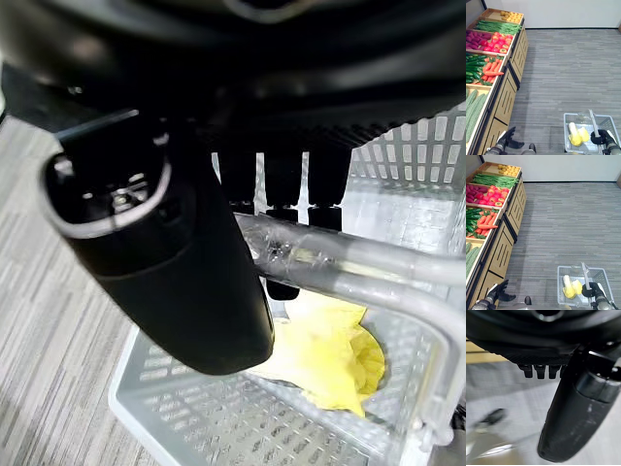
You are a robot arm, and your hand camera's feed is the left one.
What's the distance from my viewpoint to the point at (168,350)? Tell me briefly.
Looks like 77 mm.

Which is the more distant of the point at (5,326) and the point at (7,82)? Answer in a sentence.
The point at (5,326) is further away.

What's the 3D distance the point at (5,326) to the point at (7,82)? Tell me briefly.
About 1519 mm, straight-line.

